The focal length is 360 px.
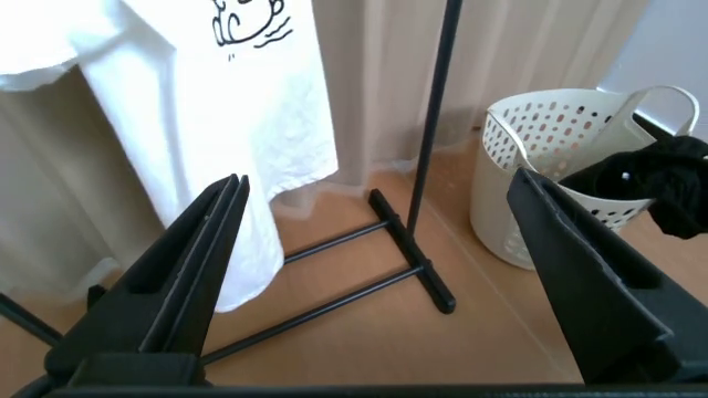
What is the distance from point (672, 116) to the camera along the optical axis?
115.6 centimetres

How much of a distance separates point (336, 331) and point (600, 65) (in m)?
1.258

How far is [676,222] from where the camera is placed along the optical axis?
2.181 feet

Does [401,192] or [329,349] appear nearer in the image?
[329,349]

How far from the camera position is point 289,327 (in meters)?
0.814

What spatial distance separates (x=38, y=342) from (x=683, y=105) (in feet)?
6.135

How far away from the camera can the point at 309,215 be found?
1065 mm

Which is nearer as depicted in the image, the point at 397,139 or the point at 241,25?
the point at 241,25

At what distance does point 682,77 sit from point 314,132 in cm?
120.8

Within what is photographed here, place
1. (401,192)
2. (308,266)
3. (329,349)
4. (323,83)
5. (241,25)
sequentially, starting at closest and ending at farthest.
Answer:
(241,25) < (323,83) < (329,349) < (308,266) < (401,192)

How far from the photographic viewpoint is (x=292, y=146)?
0.606 metres

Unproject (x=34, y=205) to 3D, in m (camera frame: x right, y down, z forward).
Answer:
(-0.638, 0.013, 0.721)

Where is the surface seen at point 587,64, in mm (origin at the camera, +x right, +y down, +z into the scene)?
(802, -456, 1220)

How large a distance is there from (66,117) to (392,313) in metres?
0.751

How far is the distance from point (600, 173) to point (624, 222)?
0.114m

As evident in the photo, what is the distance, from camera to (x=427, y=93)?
3.201 ft

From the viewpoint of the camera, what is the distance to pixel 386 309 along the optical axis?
863mm

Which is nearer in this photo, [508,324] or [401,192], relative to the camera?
[508,324]

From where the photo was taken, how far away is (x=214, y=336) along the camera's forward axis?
0.816 metres

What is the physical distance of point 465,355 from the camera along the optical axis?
78.8 centimetres

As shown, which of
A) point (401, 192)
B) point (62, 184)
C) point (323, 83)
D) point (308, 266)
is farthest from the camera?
point (401, 192)

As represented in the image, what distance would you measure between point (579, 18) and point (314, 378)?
1.196 m

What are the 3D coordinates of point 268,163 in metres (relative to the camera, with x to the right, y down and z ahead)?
(-0.135, -0.058, 0.588)
